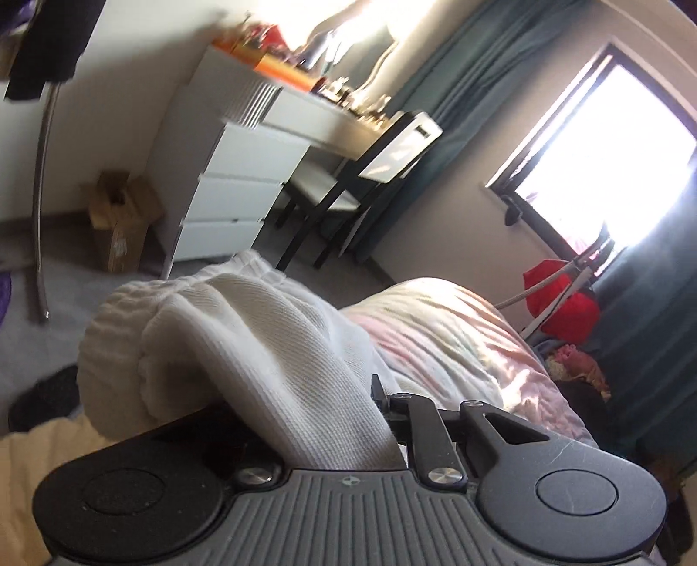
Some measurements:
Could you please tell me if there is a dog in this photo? No, there is no dog in view.
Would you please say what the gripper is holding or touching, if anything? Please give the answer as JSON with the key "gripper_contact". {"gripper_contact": "white ribbed cloth"}
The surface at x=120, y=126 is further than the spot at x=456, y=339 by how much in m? 0.25 meters
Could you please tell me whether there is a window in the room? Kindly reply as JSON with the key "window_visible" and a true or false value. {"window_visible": true}
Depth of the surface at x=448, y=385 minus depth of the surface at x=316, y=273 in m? -1.30 meters
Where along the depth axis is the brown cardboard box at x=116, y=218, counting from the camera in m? 0.82 meters
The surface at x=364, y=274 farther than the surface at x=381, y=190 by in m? 0.52 meters
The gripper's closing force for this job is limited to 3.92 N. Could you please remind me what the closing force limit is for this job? 3.92 N
